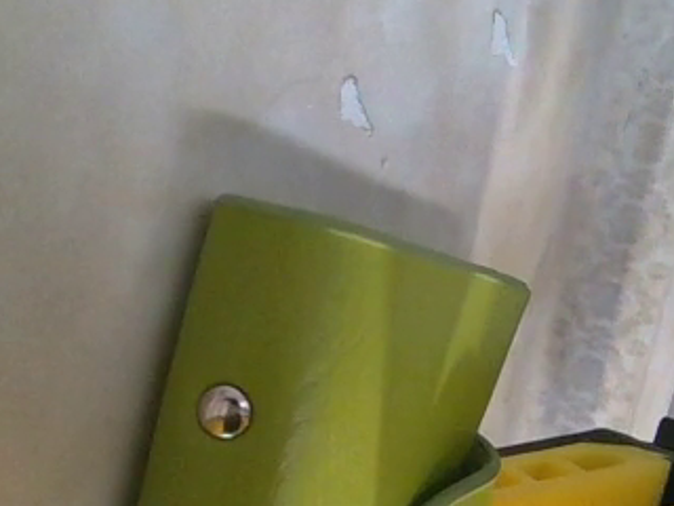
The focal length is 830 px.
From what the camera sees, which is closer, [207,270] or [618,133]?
[207,270]

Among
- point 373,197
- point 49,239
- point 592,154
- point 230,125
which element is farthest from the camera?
point 592,154

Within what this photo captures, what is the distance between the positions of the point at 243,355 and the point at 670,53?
0.241m

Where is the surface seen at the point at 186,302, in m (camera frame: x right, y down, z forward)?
(-0.017, 0.006, 0.095)

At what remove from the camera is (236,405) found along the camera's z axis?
0.286ft

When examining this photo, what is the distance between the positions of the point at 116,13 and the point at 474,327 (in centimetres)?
5.9

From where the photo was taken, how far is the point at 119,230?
0.083 m

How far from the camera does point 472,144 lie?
159mm

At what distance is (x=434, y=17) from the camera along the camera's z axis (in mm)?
134

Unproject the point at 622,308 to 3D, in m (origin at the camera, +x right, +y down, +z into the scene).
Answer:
(0.108, 0.022, 0.327)

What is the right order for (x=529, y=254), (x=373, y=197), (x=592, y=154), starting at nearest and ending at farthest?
(x=373, y=197)
(x=529, y=254)
(x=592, y=154)

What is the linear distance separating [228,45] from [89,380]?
3.9 cm

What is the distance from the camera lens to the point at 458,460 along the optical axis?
116 mm

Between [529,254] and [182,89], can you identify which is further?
[529,254]

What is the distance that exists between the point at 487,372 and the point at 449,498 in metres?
0.018

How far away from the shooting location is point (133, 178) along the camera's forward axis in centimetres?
8.3

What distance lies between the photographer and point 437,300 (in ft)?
0.331

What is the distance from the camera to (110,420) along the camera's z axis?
0.088 metres

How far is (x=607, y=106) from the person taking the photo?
0.234m

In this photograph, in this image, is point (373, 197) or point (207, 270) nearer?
point (207, 270)

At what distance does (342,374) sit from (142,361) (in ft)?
0.073

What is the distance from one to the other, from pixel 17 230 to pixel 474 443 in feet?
0.255

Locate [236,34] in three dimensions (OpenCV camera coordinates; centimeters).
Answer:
(-1.1, -2.4, 9.3)
